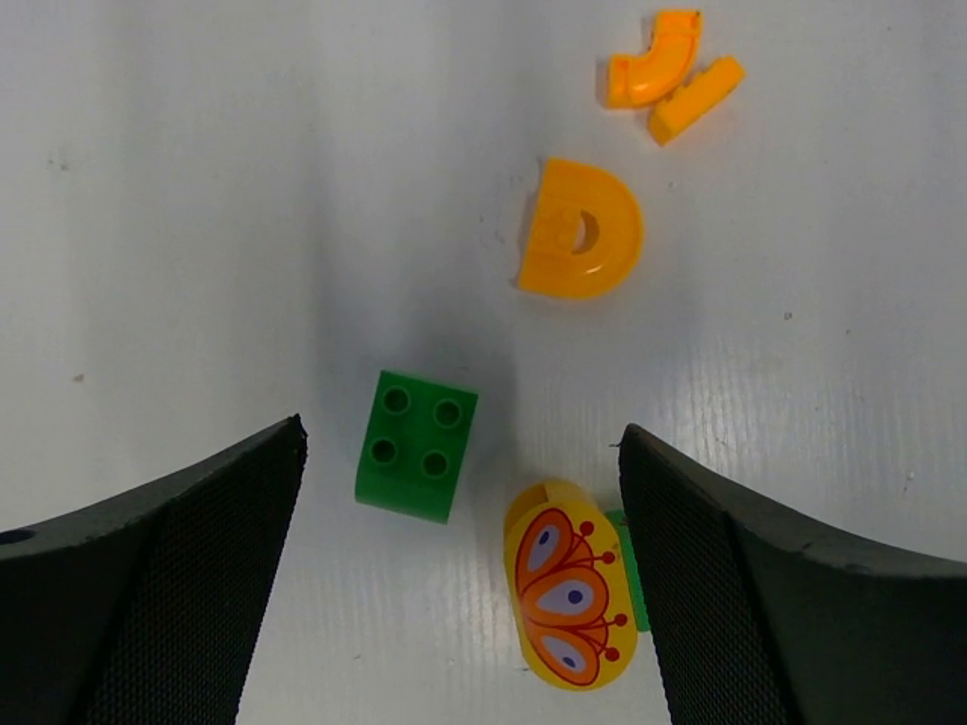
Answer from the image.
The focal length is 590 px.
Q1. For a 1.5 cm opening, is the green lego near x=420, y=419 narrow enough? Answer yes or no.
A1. no

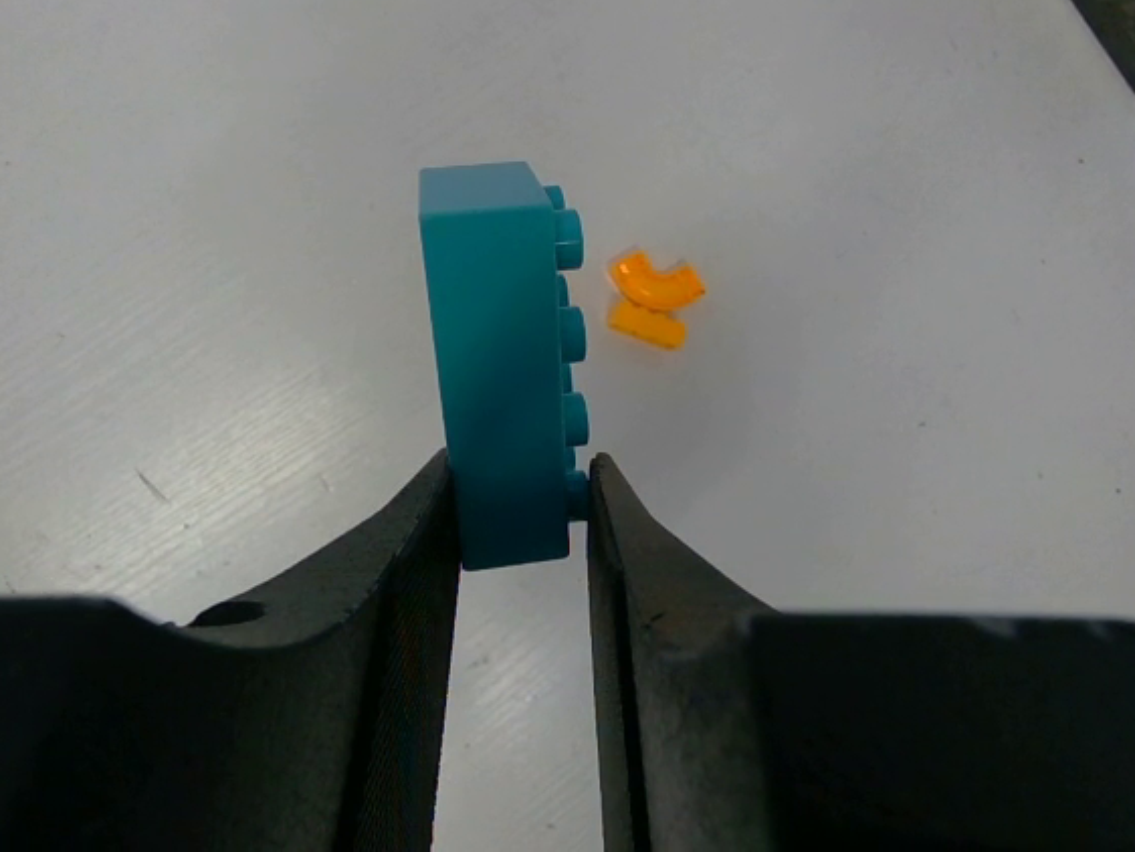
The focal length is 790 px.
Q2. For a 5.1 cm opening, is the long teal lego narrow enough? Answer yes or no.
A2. yes

